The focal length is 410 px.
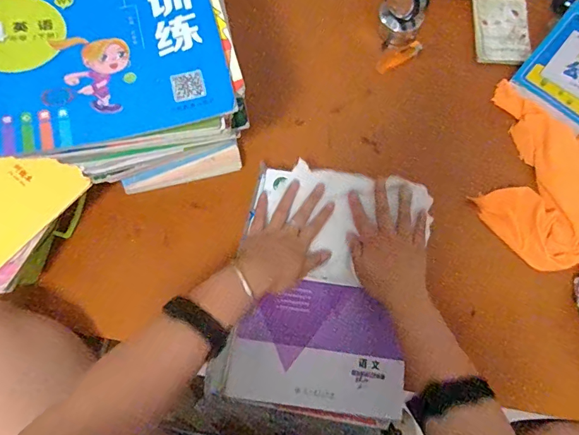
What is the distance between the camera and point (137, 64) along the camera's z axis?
1.307 feet

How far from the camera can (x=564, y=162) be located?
56.9 cm

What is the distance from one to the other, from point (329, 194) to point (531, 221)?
0.295 metres

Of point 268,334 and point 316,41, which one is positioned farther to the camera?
point 316,41

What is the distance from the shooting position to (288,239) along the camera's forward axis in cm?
50.5

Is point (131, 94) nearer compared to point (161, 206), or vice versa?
point (131, 94)

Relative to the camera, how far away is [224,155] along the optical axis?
59.7 centimetres

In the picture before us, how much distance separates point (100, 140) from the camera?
14.91 inches

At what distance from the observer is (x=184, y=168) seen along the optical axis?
0.593 m

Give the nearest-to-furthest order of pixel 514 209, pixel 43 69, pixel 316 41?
pixel 43 69, pixel 514 209, pixel 316 41

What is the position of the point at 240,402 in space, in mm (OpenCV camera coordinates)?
(-57, 218, 490)

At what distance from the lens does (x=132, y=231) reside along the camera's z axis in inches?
24.09

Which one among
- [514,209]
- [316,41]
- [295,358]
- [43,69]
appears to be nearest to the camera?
[43,69]

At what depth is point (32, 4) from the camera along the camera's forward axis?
0.409 m

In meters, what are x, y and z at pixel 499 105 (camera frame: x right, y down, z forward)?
(0.330, -0.177, 0.621)

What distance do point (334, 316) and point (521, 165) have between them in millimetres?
366

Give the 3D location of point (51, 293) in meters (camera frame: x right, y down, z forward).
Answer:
(-0.310, 0.100, 0.556)

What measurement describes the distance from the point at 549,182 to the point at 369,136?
273 millimetres

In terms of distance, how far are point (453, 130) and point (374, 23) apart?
0.225 metres

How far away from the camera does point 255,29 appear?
65.5cm

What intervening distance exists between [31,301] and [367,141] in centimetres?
51.3

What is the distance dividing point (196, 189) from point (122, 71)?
0.253m

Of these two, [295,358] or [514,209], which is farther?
[514,209]
